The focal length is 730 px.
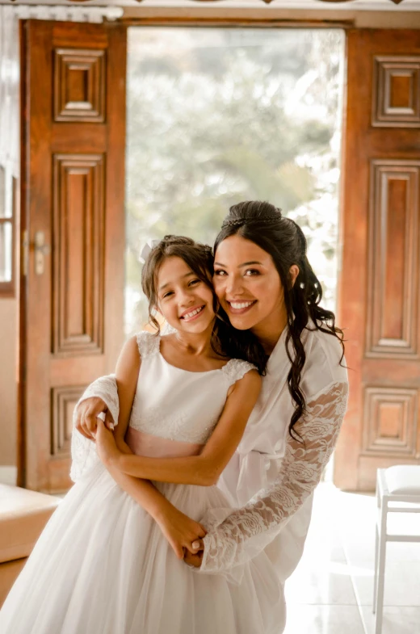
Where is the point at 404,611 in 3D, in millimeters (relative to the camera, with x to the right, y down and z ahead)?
(733, 1113, 2746)

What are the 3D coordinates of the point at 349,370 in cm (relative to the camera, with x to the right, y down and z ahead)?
(79, 30, 410)

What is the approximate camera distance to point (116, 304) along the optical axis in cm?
405

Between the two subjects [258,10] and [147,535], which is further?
[258,10]

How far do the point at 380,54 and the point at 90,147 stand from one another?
65.3 inches

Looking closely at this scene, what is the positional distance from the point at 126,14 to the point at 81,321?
1.69m

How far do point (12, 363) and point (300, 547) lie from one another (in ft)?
8.59

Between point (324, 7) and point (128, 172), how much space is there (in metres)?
5.56

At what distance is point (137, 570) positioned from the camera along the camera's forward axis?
1548 mm

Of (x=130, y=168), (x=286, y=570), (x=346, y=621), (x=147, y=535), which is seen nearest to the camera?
(x=147, y=535)

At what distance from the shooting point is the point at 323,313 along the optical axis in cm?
208

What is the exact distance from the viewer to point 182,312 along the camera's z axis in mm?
1782

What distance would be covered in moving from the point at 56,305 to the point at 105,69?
1.30 meters

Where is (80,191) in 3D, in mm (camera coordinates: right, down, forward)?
(-706, -681, 3959)

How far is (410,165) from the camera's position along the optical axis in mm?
4016

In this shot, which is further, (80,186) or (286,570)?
(80,186)

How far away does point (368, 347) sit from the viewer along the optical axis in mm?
4109

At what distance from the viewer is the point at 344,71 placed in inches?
159

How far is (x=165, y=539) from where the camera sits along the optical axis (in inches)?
62.4

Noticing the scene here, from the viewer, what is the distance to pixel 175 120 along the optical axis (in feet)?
30.5

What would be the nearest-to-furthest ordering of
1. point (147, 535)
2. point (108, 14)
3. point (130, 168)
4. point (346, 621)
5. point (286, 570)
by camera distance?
1. point (147, 535)
2. point (286, 570)
3. point (346, 621)
4. point (108, 14)
5. point (130, 168)

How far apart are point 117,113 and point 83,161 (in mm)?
323

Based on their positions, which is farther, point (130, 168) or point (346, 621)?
point (130, 168)
